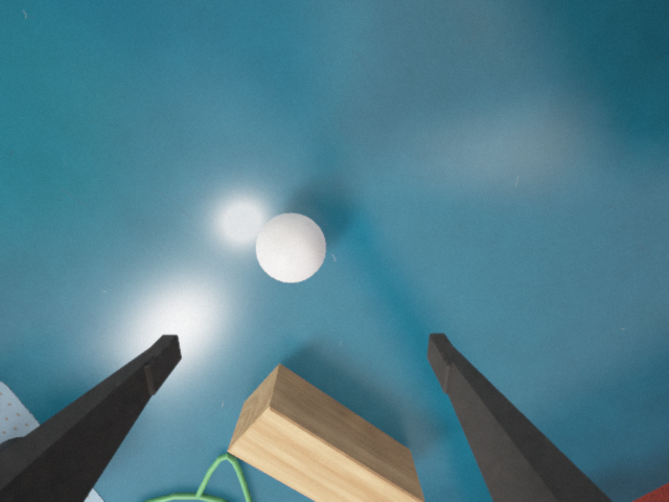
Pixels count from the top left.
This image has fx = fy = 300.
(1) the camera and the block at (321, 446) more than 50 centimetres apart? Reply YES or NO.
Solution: NO
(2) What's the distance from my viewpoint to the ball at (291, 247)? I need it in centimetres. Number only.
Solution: 15
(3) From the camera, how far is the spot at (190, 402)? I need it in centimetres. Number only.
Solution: 23
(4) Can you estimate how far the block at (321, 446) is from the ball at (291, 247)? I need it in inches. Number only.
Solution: 5
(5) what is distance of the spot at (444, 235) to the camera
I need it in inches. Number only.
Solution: 8
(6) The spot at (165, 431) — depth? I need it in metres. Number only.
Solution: 0.23
